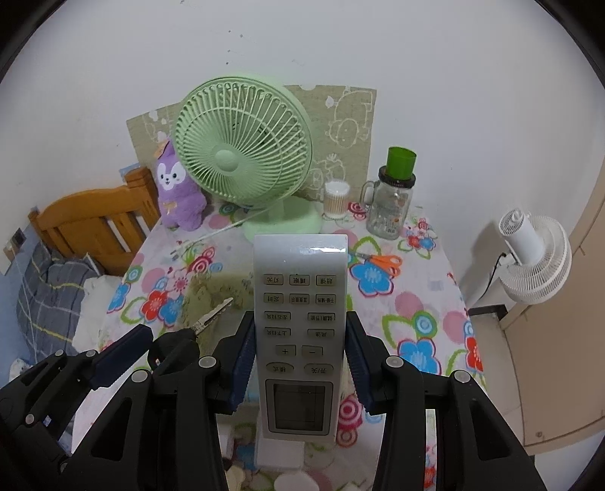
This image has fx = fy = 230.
Operator: At what distance from the camera does point (479, 345) appear?
A) 1474 mm B) 595 mm C) 378 mm D) 936 mm
Robot: D
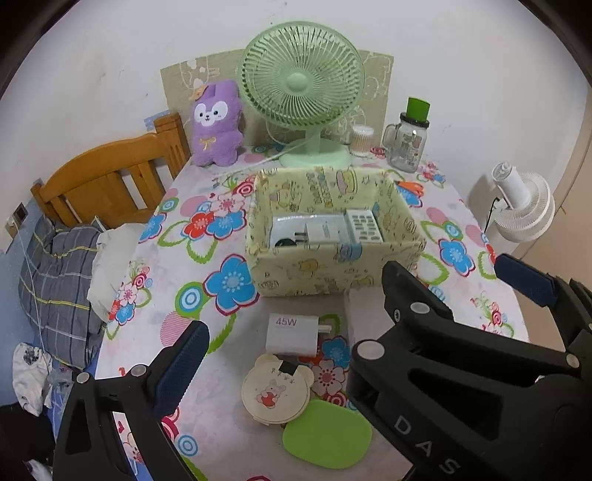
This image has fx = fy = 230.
Operator: At what distance from the camera does point (112, 350) appear?
A) 116 mm B) 163 mm C) 230 mm D) 82 mm
Robot: C
